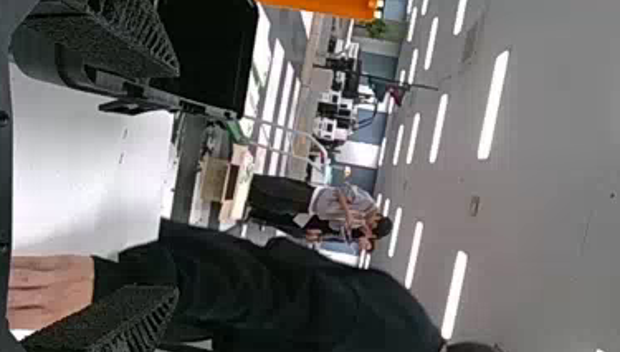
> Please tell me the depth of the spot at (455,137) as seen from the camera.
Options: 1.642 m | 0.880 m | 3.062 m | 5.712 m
5.712 m
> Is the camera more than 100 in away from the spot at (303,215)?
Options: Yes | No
Yes
